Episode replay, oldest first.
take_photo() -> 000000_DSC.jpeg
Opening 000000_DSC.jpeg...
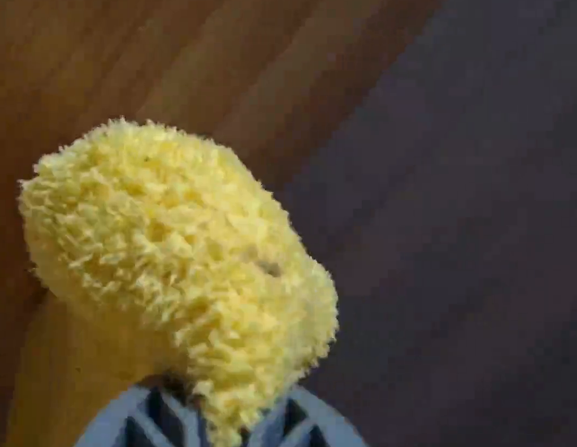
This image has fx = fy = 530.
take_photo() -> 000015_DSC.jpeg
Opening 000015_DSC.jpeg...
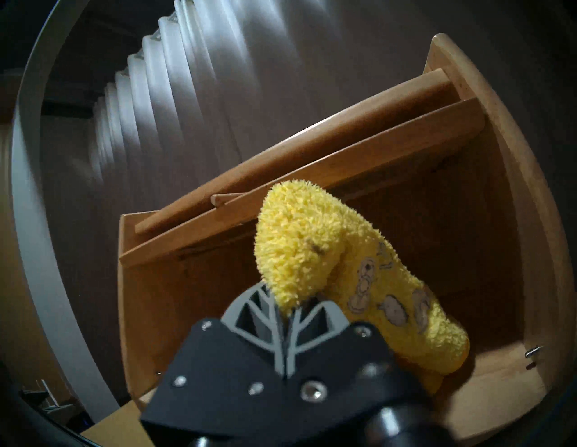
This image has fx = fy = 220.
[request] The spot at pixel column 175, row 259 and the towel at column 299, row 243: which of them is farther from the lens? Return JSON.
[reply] {"estimate": "spot at pixel column 175, row 259"}
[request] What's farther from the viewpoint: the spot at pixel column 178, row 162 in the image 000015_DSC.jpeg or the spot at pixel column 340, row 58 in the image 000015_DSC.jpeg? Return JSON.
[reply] {"estimate": "spot at pixel column 178, row 162 in the image 000015_DSC.jpeg"}
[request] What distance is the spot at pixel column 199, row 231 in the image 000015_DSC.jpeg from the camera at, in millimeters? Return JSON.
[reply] {"estimate_mm": 220}
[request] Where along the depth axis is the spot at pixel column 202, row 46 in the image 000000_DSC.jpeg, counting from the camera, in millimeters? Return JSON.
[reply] {"estimate_mm": 204}
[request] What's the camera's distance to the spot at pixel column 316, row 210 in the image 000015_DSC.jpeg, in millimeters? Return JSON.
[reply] {"estimate_mm": 109}
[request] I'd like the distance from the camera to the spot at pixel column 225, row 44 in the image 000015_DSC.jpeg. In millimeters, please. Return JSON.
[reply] {"estimate_mm": 1146}
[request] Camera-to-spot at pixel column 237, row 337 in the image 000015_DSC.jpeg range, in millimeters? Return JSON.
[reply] {"estimate_mm": 72}
